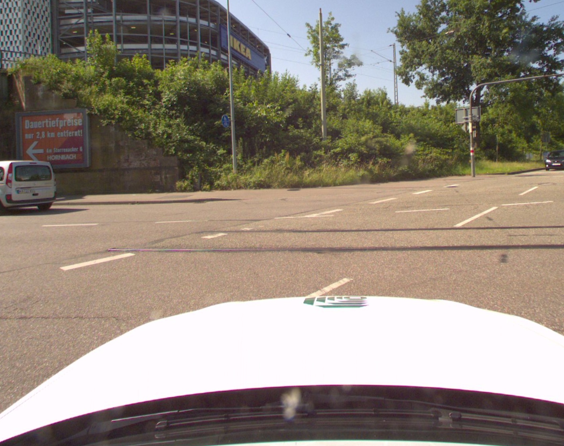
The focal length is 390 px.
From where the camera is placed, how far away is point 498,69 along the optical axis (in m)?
28.5

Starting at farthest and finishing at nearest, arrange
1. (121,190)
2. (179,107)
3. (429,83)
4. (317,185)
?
(429,83)
(179,107)
(121,190)
(317,185)

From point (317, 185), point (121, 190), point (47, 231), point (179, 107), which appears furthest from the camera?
point (179, 107)

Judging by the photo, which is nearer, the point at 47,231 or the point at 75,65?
the point at 47,231

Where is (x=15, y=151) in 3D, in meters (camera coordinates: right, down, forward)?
(-13.24, -3.69, 21.03)

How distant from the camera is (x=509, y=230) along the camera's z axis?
6.60 meters

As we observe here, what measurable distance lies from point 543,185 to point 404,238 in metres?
11.0

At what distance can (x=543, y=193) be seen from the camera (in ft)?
37.7

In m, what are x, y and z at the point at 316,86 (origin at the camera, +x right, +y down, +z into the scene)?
(2.77, -10.76, 29.79)

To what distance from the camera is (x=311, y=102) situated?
1153 inches

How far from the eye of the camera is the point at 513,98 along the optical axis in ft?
94.9

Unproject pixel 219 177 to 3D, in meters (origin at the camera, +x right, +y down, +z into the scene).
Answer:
(-2.91, -2.18, 18.88)

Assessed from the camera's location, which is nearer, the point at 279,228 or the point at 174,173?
the point at 279,228

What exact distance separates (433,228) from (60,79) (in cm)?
2080

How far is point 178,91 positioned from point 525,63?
3483 centimetres

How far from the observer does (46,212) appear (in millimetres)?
15034

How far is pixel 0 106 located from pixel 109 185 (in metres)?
7.45

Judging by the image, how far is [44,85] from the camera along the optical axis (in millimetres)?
20007

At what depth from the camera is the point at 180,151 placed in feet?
64.0

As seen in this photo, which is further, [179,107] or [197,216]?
[179,107]

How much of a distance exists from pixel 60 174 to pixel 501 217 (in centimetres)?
1435

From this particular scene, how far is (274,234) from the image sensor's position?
25.8 feet

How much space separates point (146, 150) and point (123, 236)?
11.5m
